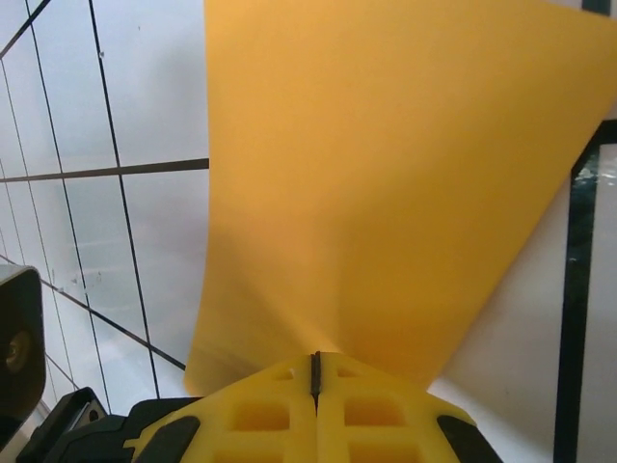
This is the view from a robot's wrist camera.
> I'm trying to figure out if the spot at pixel (465, 270) or the spot at pixel (134, 22) is closer to the camera. Which? Tell me briefly.
the spot at pixel (465, 270)
> Looking at this photo, what's the depth of the spot at pixel (479, 142)? Report lengths in centimetres. No need to be exact. Answer in a sentence.
The spot at pixel (479, 142) sits about 8 cm away.
> Check whether the spot at pixel (89, 22) lies at a greater depth than the spot at pixel (536, 430).
Yes
